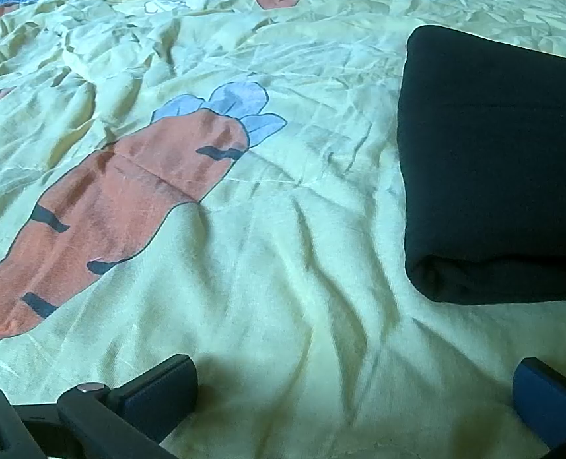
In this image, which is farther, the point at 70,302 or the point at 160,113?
the point at 160,113

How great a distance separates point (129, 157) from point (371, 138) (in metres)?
0.135

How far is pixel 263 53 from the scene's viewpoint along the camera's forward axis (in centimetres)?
38.7

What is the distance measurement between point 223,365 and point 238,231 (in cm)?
7.1

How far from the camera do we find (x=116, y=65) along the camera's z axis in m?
0.391

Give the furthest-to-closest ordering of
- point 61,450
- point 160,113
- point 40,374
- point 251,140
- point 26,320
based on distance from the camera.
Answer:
point 160,113 > point 251,140 > point 26,320 > point 40,374 > point 61,450

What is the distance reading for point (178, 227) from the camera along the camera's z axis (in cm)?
21.0

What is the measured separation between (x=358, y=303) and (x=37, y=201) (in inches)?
6.99

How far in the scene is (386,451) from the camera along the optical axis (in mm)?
122

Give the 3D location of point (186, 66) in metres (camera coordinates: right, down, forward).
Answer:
(-0.080, -0.129, 0.375)

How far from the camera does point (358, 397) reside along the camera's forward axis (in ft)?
0.451

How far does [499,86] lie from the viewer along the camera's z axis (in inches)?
9.66

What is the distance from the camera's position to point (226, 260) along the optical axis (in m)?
0.194

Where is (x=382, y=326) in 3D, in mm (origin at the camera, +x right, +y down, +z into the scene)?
(33, 32, 159)

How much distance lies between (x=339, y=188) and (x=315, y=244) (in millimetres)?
40

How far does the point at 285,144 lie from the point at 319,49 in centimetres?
16.5

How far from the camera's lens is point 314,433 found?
0.423 feet

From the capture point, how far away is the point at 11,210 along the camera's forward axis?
9.20 inches

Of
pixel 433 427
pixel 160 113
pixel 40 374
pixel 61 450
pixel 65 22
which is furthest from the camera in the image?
pixel 65 22

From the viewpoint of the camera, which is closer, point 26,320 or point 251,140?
point 26,320

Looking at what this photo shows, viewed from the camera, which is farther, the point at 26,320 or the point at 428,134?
the point at 428,134

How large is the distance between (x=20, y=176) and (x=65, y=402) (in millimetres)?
214

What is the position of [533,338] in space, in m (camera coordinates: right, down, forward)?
(0.083, 0.037, 0.147)
